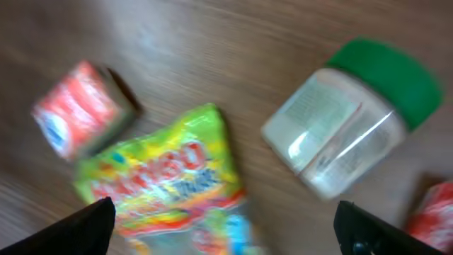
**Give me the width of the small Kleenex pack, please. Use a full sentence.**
The true width of the small Kleenex pack is 0.077 m.

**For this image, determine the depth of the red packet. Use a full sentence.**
The red packet has a depth from the camera of 0.171 m.

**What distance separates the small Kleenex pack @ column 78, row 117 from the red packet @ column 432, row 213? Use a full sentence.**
The real-world distance between the small Kleenex pack and the red packet is approximately 0.287 m.

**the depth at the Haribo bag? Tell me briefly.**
The Haribo bag is at a depth of 0.182 m.

